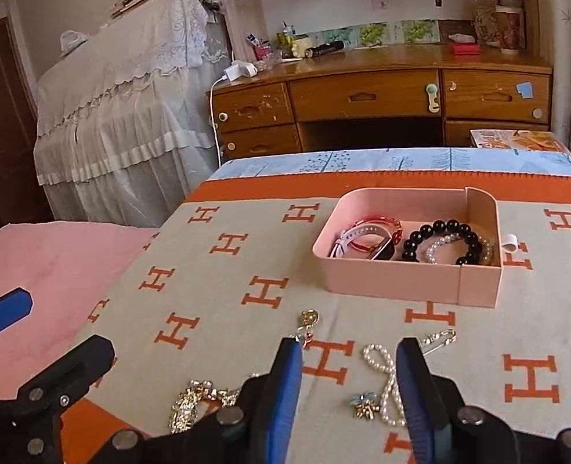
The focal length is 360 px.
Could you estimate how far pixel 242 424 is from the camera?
0.245 ft

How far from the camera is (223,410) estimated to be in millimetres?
79

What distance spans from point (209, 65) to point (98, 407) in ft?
4.564

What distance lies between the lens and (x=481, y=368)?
0.235m

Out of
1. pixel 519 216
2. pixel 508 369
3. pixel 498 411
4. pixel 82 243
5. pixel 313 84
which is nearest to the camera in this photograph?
pixel 498 411

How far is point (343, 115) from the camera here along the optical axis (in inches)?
44.00

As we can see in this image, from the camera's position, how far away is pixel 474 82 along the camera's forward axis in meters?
0.861

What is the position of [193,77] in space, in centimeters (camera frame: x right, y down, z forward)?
(-39.9, -63.4, 134.1)

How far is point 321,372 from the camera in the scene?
0.280 meters

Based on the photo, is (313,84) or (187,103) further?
(187,103)

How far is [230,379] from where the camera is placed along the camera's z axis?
0.301 m

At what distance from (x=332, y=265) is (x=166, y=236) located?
32.4cm

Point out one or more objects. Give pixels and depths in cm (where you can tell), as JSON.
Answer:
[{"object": "black bead bracelet", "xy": [440, 238]}, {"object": "pink box", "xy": [405, 282], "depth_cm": 30.5}, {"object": "gold hair comb", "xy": [191, 404], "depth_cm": 28.6}, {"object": "pearl strand", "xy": [388, 384]}, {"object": "small flower brooch", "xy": [365, 404], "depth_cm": 24.1}]

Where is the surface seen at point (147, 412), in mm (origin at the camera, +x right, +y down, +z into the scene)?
(-139, 167, 292)

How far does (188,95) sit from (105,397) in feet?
4.169

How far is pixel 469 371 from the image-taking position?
0.776 ft

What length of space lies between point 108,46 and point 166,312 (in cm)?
166.6

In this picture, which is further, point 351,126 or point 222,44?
point 222,44
